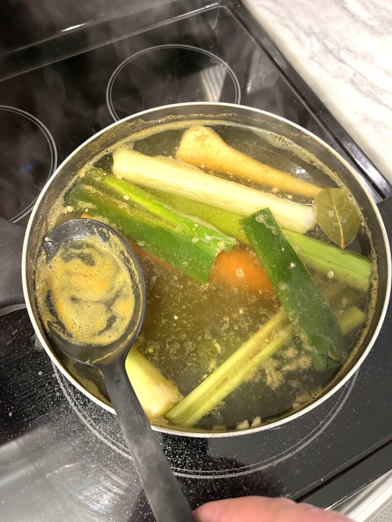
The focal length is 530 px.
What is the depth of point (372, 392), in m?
0.379
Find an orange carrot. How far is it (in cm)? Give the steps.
Position in the image: (226, 268)
Edge pixels: (80, 216), (268, 281)
Size in the image = sqrt((268 - 80)^2 + (281 - 216)^2) = 199 px
Physical size: about 14.0 cm
Depth = focal length * physical size / size in the image = 530 * 14.0 / 199 = 37.3 cm
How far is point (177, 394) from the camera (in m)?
0.347
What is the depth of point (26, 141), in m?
0.452
